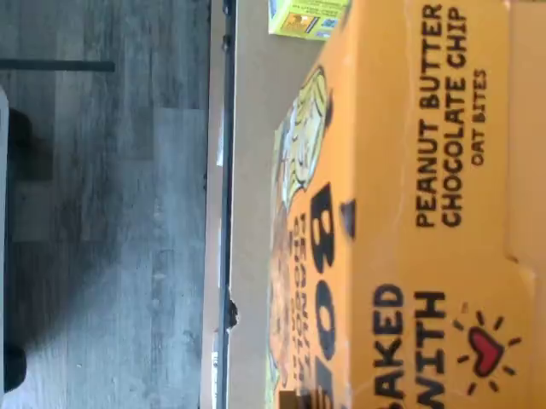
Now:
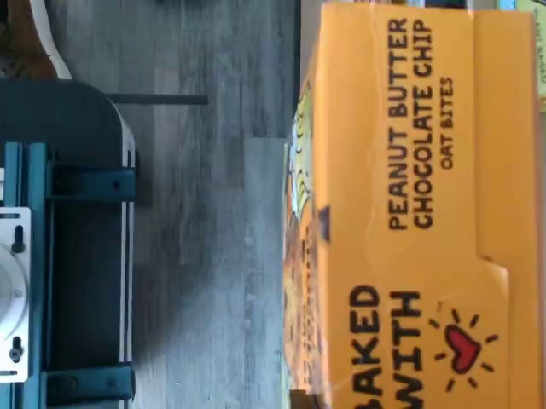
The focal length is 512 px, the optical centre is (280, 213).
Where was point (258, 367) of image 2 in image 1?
[165, 348]
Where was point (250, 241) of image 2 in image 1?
[159, 217]
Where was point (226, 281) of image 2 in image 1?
[132, 259]
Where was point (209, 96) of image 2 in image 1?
[115, 63]
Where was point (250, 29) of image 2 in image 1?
out of view
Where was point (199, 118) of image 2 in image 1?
[104, 86]
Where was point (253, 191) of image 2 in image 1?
[163, 164]
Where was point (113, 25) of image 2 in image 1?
out of view
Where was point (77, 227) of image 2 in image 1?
out of view
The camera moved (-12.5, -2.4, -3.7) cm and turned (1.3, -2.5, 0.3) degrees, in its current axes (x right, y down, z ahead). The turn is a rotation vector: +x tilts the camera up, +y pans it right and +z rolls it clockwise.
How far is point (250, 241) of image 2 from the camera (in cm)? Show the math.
In image 1: (159, 217)
Lens distortion: small
Without the rotation = (159, 217) rotated by (-1.3, 2.5, -0.3) degrees = (182, 229)
Disparity in x = 182 − 250 = -68 px
Pixels from centre = 182 − 280 = -98 px
Depth = (focal length × move right − pixels from centre × move ahead) / disparity = (512 × (-12.5) − (-98) × (-3.7)) / (-68) = (-6400 − 362.6) / (-68) = -6762.6 / (-68) = 99.5 cm
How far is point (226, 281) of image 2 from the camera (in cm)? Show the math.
In image 1: (132, 259)
Lens distortion: small
Without the rotation = (132, 259) rotated by (-1.3, 2.5, -0.3) degrees = (156, 271)
Disparity in x = 156 − 226 = -70 px
Pixels from centre = 156 − 280 = -124 px
Depth = (focal length × move right − pixels from centre × move ahead) / disparity = (512 × (-12.5) − (-124) × (-3.7)) / (-70) = (-6400 − 458.8) / (-70) = -6858.8 / (-70) = 98.0 cm
